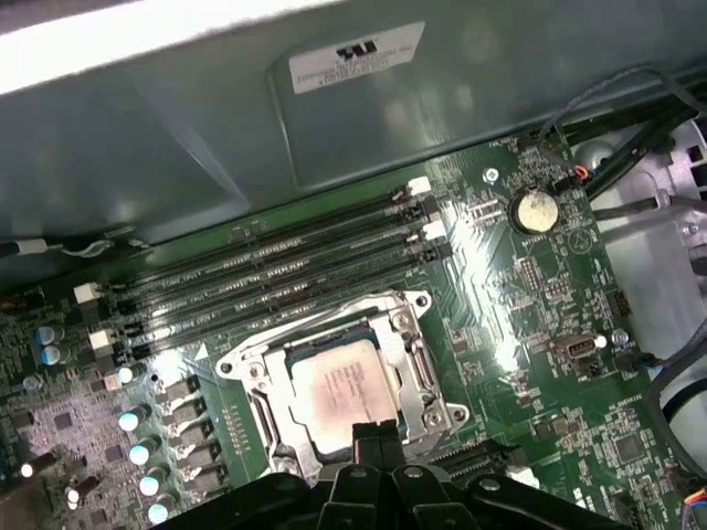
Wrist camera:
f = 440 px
- If the left and right halves of the photo were swapped, would the coin battery at <536, 210> end up in the right half?
- no
- Which way must the camera pan, right or left, for the coin battery at <536, 210> to leave the frame without ever passing the middle?
- left
